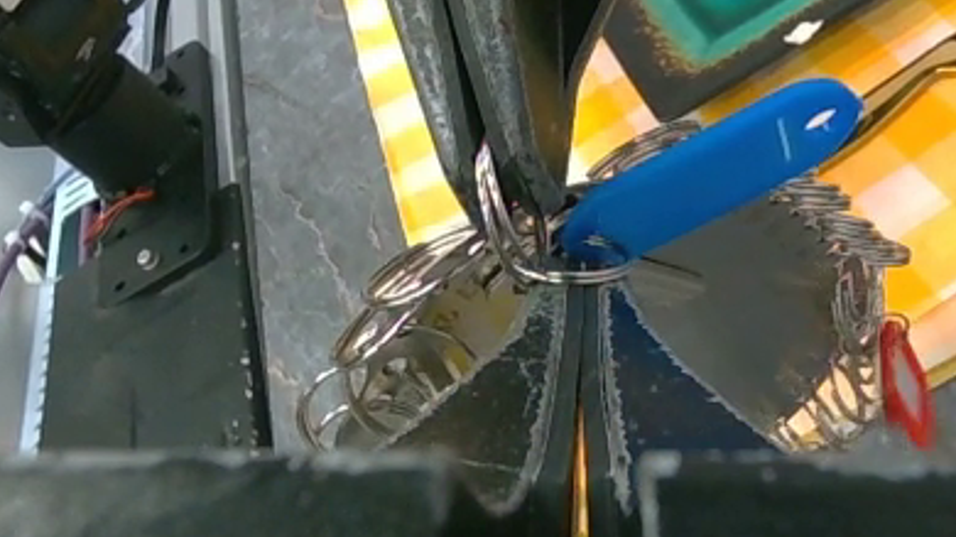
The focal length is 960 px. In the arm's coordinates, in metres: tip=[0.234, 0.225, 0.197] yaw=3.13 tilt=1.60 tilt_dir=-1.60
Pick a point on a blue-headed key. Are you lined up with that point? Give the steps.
Blue-headed key: at (599, 234)
Spot straight below the gripper: (586, 283)
Offset right in the image ≈ 0.007 m
Offset up in the image ≈ -0.003 m
Image right, in the arm's axes = (cos(yaw), sin(yaw)) = (cos(3.13), sin(3.13)) = (-1.000, 0.012)
Image up, in the arm's axes = (-sin(yaw), cos(yaw)) = (-0.012, -1.000)
Move = offset right × image right + offset up × image up = 0.007 × (-1.000, 0.012) + (-0.003) × (-0.012, -1.000) = (-0.007, 0.003) m
Goal = tip + move = (0.234, 0.225) + (-0.007, 0.003) = (0.227, 0.228) m
Length of the move = √((-0.007)² + 0.003²) = 0.008 m
Lined up (within 0.02 m)? 0.008 < 0.02, so yes
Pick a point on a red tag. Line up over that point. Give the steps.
Red tag: at (922, 430)
Spot straight below the gripper: (586, 283)
Offset right in the image ≈ 0.040 m
Offset up in the image ≈ 0.048 m (measured in the arm's xy plane; from this camera angle, the point appears below the landing spot)
Image right, in the arm's axes = (cos(yaw), sin(yaw)) = (cos(3.13), sin(3.13)) = (-1.000, 0.012)
Image up, in the arm's axes = (-sin(yaw), cos(yaw)) = (-0.012, -1.000)
Move = offset right × image right + offset up × image up = 0.040 × (-1.000, 0.012) + 0.048 × (-0.012, -1.000) = (-0.041, -0.048) m
Goal = tip + move = (0.234, 0.225) + (-0.041, -0.048) = (0.193, 0.177) m
Length of the move = √((-0.041)² + (-0.048)²) = 0.063 m
Lined up before the move (within 0.02 m)? 0.063 ≥ 0.02, so no
